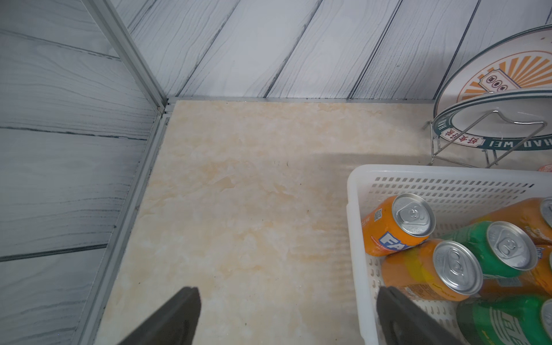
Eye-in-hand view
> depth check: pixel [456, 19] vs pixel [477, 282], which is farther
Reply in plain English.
I think pixel [456, 19].
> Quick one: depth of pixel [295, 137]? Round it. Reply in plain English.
Close to 44 centimetres.
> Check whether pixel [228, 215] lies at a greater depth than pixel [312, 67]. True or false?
false
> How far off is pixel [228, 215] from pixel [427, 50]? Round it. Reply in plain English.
Estimated: 54 centimetres.
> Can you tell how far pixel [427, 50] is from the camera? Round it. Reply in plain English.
I'd say 42 centimetres.
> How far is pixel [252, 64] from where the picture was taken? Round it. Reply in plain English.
I'd estimate 45 centimetres.
